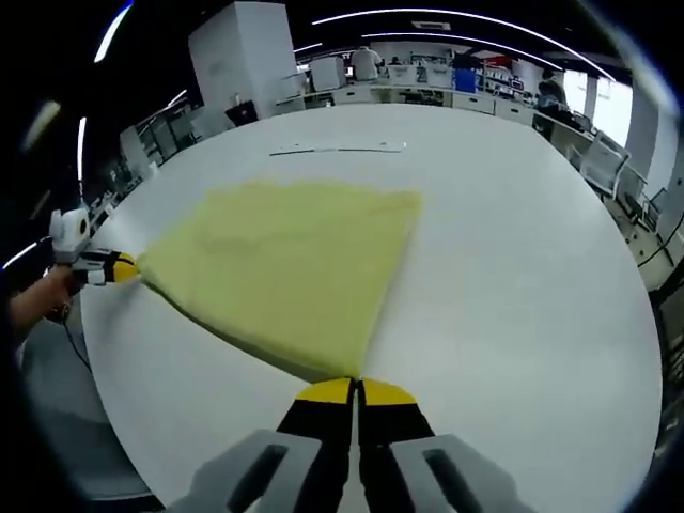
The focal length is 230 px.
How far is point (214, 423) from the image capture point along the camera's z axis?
0.11m

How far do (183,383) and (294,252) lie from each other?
0.16 meters

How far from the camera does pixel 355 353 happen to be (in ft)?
0.43

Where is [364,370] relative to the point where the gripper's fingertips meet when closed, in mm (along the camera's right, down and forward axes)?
(-4, 4, 3)

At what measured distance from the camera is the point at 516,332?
0.13 m

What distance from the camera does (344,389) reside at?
0.317 ft

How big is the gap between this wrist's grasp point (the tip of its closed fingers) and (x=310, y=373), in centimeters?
3.8

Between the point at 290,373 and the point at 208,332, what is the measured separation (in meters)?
0.09

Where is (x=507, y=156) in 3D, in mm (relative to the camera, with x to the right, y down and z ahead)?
(301, -231, 319)

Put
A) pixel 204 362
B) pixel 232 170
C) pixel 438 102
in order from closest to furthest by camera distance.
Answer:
pixel 204 362 < pixel 232 170 < pixel 438 102

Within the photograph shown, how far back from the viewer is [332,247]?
19.4 cm

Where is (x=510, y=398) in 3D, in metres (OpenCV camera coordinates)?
(0.100, 0.079, 0.102)

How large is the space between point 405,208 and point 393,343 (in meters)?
0.14

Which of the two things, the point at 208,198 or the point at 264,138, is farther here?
the point at 264,138

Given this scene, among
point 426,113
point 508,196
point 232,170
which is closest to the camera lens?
point 508,196

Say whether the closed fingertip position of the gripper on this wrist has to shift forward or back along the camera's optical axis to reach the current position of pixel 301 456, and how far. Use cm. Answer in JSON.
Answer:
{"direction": "back", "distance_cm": 8.0}

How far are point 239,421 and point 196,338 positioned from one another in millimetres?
89

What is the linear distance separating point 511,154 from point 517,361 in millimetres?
427

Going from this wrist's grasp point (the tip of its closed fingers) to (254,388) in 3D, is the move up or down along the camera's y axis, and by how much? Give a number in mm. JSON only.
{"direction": "down", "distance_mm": 23}

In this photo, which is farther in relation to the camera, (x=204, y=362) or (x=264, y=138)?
(x=264, y=138)

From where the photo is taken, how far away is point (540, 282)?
0.15 meters

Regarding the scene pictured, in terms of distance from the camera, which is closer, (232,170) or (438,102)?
(232,170)

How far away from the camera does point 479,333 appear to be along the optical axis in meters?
0.13

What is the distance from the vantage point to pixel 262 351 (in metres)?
0.14

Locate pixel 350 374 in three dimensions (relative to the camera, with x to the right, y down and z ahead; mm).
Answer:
(-2, 59, 125)

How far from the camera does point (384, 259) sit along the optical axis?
0.18m

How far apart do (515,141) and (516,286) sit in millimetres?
506
